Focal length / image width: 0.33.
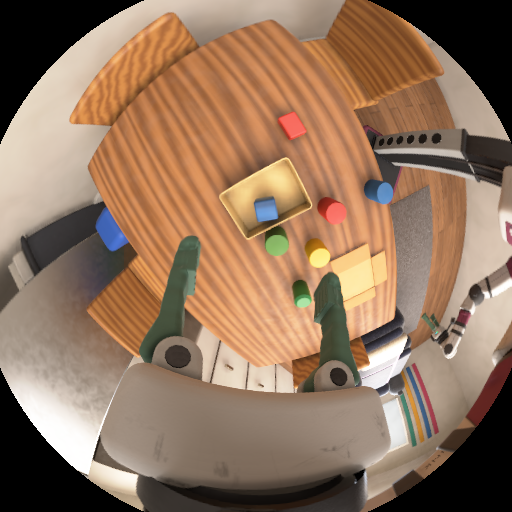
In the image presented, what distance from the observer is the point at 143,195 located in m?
0.416

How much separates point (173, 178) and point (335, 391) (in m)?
0.507

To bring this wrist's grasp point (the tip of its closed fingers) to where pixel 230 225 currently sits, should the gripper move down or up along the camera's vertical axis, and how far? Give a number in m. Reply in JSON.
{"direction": "up", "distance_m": 0.094}

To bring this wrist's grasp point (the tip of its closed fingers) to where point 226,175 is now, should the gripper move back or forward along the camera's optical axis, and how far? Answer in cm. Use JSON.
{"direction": "forward", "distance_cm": 25.3}

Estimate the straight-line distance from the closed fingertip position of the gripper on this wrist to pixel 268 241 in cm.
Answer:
26.8

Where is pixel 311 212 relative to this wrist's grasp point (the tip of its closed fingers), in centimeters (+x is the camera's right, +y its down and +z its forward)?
(14.3, -12.6, 28.6)

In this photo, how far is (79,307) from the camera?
62.3 centimetres

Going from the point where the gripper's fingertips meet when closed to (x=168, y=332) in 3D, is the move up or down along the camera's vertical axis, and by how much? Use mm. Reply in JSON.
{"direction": "down", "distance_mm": 20}

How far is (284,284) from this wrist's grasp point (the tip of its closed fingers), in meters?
0.421

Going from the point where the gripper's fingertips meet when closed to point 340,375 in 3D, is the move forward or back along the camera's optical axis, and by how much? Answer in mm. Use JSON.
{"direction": "back", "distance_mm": 83}

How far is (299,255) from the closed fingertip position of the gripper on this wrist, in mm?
371

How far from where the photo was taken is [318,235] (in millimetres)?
451

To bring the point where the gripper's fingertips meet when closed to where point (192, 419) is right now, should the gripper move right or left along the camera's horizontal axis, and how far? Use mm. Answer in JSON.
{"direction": "left", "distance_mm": 19}

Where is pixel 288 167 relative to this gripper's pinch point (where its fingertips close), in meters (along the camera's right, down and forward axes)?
(0.074, -0.226, 0.231)

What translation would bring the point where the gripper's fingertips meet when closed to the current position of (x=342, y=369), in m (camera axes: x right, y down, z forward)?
(0.033, 0.039, -0.080)

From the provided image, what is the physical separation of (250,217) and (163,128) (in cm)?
36.6

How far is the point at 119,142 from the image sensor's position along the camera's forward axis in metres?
0.325

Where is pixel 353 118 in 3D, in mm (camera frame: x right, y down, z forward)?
(254, -359, 281)

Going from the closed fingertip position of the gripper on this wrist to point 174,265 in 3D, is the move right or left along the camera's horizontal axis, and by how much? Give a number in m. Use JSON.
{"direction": "left", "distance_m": 0.054}

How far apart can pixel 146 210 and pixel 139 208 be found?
31 mm
